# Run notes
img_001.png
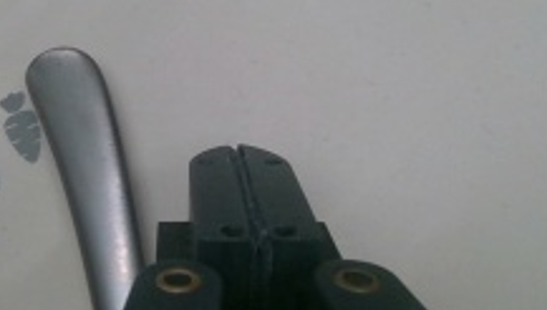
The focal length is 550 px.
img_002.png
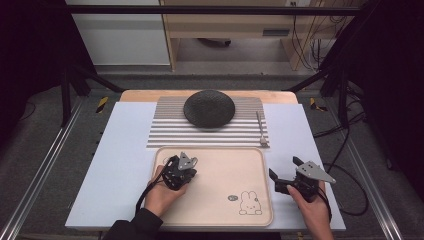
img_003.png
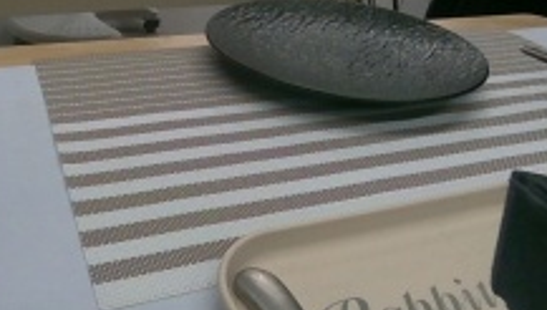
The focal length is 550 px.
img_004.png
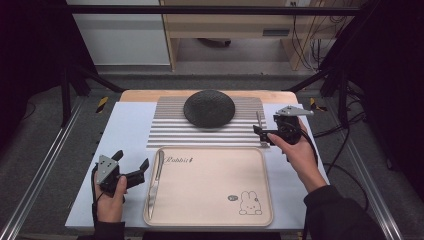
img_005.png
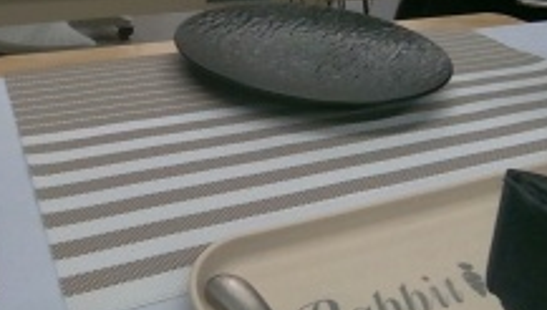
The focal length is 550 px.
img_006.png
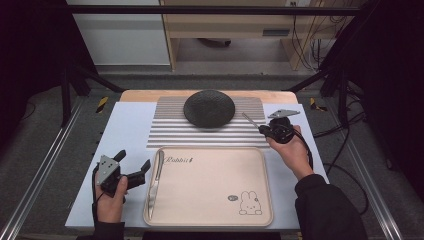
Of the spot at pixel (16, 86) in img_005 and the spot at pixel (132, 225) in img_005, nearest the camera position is the spot at pixel (132, 225) in img_005.
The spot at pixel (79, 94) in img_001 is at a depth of 5.0 inches.
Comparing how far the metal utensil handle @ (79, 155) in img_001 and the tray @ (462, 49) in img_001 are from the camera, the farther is the tray.
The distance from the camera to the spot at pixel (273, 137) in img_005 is 13.5 inches.
